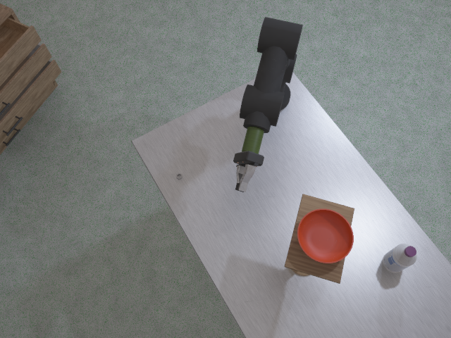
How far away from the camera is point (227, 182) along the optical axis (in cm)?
146.8

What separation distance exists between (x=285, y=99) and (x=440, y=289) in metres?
0.802

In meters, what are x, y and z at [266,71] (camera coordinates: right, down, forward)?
(0.113, -0.267, 1.175)

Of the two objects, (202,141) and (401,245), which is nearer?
(401,245)

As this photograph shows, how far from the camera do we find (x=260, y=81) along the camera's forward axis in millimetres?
1183

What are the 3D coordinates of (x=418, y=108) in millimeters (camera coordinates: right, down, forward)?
(1069, -338, 2382)

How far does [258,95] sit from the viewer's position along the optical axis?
117.4cm

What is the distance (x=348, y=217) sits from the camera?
3.699 ft

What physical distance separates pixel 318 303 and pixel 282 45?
76.5cm

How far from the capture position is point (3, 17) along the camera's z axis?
1.904 metres

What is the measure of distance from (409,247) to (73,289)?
1.475 m

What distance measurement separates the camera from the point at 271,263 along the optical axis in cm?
135.2

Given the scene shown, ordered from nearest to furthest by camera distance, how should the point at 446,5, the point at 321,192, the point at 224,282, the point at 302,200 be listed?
the point at 302,200, the point at 224,282, the point at 321,192, the point at 446,5

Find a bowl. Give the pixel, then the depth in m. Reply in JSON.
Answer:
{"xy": [325, 236], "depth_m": 1.102}

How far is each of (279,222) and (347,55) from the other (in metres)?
1.511

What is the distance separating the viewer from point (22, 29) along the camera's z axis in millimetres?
1969

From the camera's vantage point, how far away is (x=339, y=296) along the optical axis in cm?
131.0

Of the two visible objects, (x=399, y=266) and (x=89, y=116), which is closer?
(x=399, y=266)
